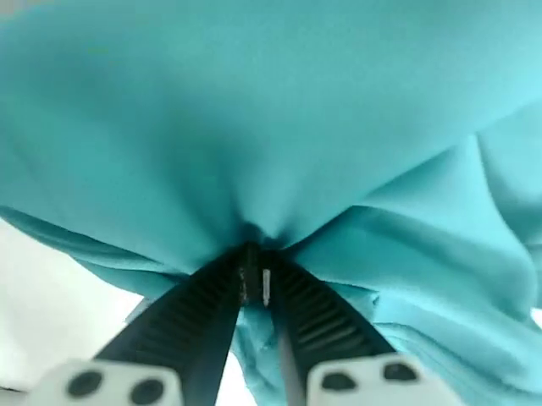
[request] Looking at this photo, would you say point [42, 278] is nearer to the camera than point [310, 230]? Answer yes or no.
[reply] no
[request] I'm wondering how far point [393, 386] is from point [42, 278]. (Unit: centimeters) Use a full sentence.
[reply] A string stretched from point [42, 278] to point [393, 386] would measure 15.9 centimetres.
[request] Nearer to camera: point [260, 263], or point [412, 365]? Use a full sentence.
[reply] Looking at point [260, 263] and point [412, 365], what sits nearer the lens is point [412, 365].
